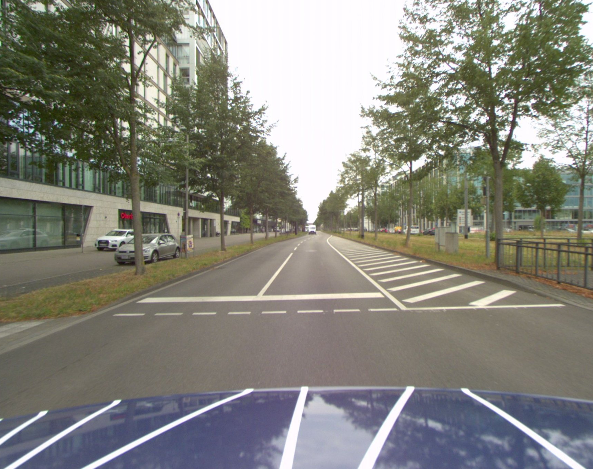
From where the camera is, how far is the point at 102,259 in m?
18.5

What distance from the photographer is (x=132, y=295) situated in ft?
26.3

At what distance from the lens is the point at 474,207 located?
5558 cm

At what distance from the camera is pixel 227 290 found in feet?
29.6

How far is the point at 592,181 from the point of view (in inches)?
741

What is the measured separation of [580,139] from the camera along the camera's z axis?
796 inches

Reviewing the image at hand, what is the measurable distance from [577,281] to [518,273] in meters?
1.26

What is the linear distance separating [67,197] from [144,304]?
73.8 feet

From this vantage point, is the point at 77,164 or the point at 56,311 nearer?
the point at 56,311

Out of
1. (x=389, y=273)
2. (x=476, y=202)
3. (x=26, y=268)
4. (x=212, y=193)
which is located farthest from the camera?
(x=476, y=202)

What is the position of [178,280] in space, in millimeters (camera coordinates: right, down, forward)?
(-3818, 1506, 10344)

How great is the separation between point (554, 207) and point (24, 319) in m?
50.0

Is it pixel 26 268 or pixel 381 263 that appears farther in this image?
pixel 26 268

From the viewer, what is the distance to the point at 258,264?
15336mm

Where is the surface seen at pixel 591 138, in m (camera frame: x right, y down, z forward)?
(19.35, -6.25, 19.82)

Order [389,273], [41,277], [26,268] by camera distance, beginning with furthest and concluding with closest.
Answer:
[26,268] → [41,277] → [389,273]

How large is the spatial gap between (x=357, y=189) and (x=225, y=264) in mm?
20114

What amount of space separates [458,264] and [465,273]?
67.6 inches

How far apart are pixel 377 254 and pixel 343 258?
2.49 metres

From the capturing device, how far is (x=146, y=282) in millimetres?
9536

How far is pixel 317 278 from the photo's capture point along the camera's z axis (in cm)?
1001

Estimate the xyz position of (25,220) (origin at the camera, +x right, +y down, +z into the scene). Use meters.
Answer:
(-18.25, -0.96, 21.69)
